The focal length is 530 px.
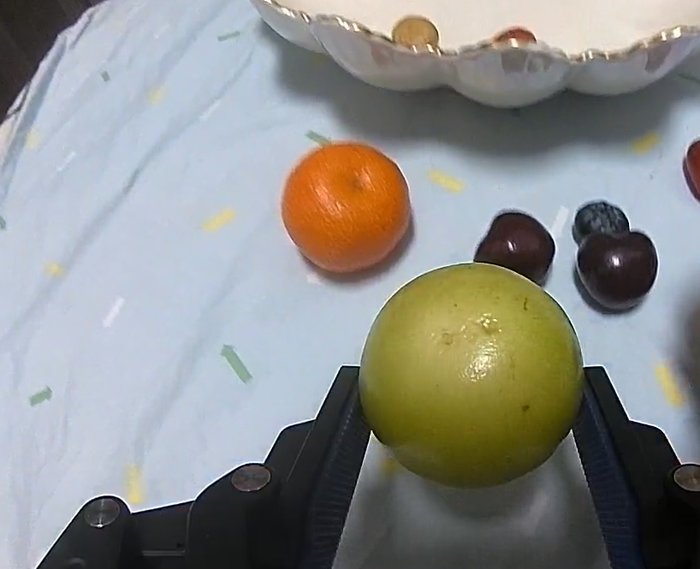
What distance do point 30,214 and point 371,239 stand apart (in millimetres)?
205

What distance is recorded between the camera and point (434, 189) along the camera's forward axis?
212 mm

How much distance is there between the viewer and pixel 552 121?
0.712 feet

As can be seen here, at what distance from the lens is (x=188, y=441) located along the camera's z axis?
0.181 metres

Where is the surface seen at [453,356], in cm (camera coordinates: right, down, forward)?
(1.8, 1.3, 8.9)

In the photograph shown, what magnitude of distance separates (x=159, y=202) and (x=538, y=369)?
20.2 centimetres

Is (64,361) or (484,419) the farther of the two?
(64,361)

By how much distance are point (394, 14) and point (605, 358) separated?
21.6 cm

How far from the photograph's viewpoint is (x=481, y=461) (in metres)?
0.091

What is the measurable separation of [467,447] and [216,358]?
5.02 inches

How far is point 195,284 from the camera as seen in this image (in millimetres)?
212

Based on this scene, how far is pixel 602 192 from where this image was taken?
7.66 inches

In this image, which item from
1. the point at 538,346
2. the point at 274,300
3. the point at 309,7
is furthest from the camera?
the point at 309,7

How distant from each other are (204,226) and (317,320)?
2.82 inches

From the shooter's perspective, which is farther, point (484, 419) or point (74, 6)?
point (74, 6)

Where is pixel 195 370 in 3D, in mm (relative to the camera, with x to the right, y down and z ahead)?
(-60, 33, 194)

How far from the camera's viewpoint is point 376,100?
0.243 metres

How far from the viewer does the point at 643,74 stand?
0.169 metres

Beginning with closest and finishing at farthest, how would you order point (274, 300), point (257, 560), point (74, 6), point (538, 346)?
point (257, 560) < point (538, 346) < point (274, 300) < point (74, 6)

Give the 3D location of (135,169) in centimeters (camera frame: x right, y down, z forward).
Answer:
(-11.3, -5.6, 25.2)

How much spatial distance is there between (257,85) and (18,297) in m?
0.167

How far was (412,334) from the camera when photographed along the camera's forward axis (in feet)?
0.310
